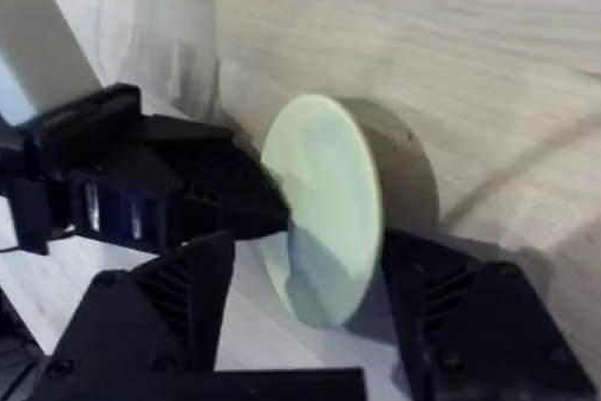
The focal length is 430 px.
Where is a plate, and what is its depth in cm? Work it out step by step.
Position in the image: (326, 225)
Opposite edges: (319, 328), (325, 96)
Apparent size = √((325 − 319)² + (328 − 96)²) = 232 px
Actual size ≈ 11.0 cm
Distance from the camera = focal length × actual size / apparent size = 430 × 11.0 / 232 = 20.4 cm
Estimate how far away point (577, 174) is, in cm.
16.2
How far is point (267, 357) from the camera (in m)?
0.28
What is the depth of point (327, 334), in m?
0.24
